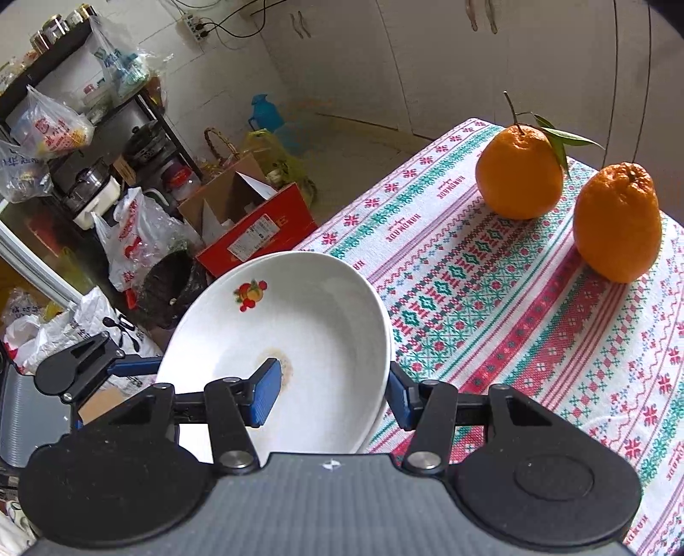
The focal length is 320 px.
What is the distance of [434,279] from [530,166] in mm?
119

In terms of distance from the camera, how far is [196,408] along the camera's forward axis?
89 millimetres

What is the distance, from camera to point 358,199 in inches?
12.50

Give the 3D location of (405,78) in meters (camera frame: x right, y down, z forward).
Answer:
(0.262, -0.763, 0.919)

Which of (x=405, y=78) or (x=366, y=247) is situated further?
(x=405, y=78)

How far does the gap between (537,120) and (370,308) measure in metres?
0.19

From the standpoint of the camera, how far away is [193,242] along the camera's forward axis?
101.6 centimetres

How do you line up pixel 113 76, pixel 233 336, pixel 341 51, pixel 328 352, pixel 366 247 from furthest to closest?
pixel 341 51 → pixel 113 76 → pixel 366 247 → pixel 233 336 → pixel 328 352

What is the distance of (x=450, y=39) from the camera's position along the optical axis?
25.77 inches

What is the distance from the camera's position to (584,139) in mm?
143

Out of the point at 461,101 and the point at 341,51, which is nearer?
the point at 461,101

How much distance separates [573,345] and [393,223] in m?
0.18

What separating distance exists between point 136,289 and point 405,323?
1.15 m

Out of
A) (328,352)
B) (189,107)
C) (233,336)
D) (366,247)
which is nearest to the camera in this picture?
(328,352)

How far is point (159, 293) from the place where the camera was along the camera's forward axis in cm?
94.1

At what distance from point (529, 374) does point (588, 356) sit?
49 millimetres

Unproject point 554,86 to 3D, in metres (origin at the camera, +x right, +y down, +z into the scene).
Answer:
(0.571, -0.532, 0.532)

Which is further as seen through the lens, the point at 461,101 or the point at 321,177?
the point at 321,177

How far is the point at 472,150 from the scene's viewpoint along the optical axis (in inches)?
11.94

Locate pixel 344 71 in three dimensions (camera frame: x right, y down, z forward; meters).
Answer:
(0.054, -0.936, 1.105)

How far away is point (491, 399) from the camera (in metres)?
0.08

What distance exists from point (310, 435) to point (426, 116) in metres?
1.17

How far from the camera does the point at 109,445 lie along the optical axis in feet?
0.17
